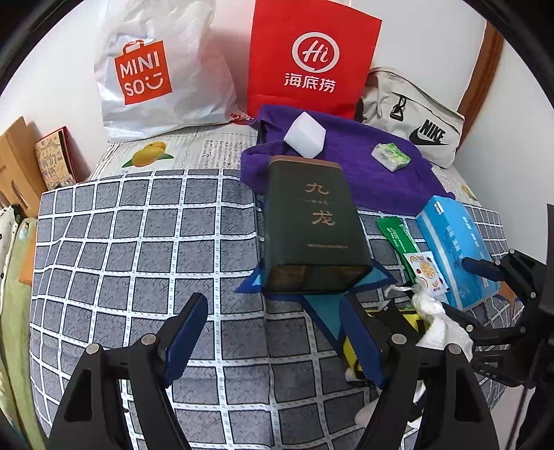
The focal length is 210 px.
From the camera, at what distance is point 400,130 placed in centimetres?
36.0

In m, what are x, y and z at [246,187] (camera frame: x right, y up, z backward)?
(-0.032, 0.063, -0.243)

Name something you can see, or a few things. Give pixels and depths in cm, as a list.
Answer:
- white sponge block [305,135]: 26.5 cm
- dark green tin [311,225]: 15.5 cm
- small green pack [391,155]: 30.8 cm
- purple towel [364,166]: 31.7 cm

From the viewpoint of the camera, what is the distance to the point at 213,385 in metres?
0.13

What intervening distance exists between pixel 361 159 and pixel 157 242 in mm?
335

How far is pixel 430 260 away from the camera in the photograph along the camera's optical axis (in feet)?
0.74

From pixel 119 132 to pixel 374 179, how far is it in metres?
0.45

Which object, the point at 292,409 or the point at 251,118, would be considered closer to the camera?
the point at 292,409

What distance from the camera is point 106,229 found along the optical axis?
0.623 ft

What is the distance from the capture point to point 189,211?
0.705 feet

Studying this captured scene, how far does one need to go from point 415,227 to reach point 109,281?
0.39 metres

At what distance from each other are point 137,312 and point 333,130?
41.9 centimetres

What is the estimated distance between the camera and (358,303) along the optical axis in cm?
9.9

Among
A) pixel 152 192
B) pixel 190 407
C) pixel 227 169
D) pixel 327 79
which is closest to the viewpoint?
pixel 190 407

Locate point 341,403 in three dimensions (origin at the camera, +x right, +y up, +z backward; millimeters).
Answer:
(58, -138, -134)

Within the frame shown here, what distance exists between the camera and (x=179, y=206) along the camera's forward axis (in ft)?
0.71

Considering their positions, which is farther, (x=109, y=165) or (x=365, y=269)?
(x=109, y=165)

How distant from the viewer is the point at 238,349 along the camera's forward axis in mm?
149
